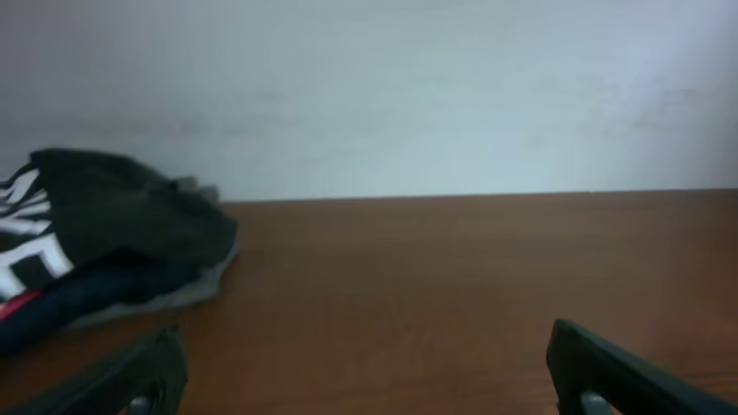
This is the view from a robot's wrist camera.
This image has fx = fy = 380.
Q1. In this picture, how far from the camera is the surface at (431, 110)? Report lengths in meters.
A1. 0.606 m

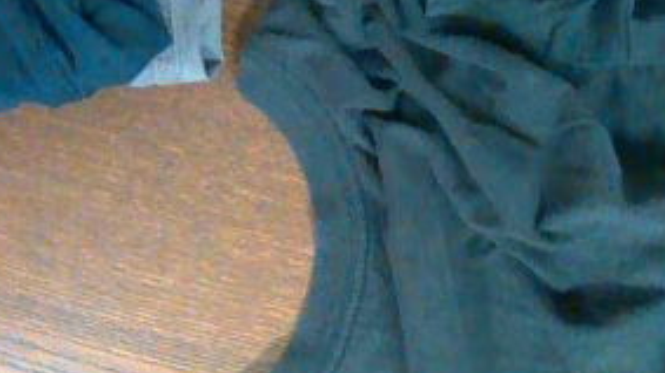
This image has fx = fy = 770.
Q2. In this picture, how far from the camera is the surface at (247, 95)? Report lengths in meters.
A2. 0.353 m

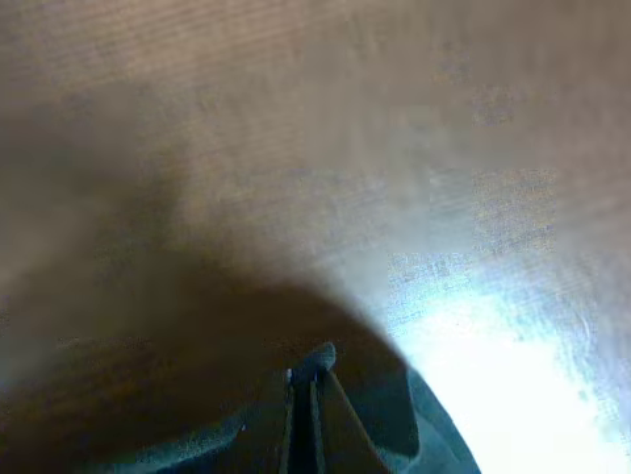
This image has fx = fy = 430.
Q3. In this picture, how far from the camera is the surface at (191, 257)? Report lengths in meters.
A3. 0.138 m

